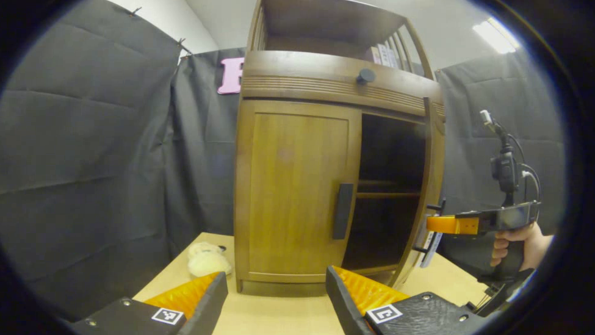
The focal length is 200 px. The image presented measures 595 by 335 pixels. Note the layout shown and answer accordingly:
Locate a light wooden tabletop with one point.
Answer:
(276, 328)

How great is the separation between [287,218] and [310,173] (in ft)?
0.344

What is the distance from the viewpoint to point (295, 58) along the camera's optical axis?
1.057ft

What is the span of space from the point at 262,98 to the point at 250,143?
0.096m

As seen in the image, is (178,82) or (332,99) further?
(178,82)

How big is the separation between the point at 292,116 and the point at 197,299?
1.068 ft

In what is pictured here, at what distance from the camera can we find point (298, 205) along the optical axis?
35.7 centimetres

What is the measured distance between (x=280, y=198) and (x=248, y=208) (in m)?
0.065

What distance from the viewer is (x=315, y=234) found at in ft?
1.205

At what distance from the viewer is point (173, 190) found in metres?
0.909

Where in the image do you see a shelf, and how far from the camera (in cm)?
[389,194], 39.6 cm

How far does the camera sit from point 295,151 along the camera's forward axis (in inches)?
13.60

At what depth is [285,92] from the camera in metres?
0.327

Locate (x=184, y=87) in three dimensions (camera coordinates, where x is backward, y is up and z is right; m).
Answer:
(-0.882, 0.526, -0.616)

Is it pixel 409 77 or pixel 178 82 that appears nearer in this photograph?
pixel 409 77

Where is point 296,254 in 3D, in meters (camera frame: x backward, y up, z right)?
(-0.369, -0.205, 0.003)

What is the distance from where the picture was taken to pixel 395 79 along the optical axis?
13.66 inches

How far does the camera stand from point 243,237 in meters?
0.357
